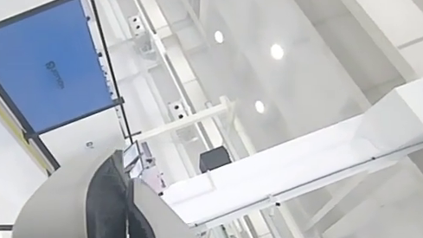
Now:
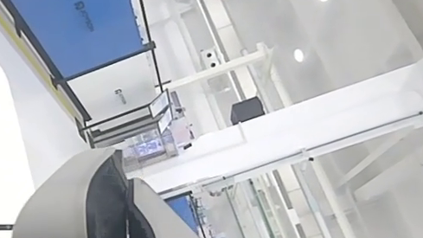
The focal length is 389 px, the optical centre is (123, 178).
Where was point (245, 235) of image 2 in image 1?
out of view
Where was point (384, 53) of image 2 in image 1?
[335, 105]
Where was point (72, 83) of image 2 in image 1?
[43, 137]
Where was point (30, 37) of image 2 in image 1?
[2, 94]
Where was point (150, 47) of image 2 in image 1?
[118, 101]
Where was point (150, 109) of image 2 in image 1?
[121, 161]
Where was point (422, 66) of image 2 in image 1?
[369, 116]
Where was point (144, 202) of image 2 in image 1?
on the gripper
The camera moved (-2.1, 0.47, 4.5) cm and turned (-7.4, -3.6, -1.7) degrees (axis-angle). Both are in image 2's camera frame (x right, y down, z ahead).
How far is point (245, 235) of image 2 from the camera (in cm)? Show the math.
In image 1: out of view, so can't triangulate
Depth by eye ~ 515.7 cm
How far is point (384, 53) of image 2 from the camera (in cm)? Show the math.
In image 1: (335, 105)
Lens distortion: small
Without the rotation = (335, 105) rotated by (7.4, 3.6, 1.7) degrees = (379, 55)
Disparity in x = 379 - 384 = -5 px, too small to triangulate
Depth by eye ~ 335.2 cm
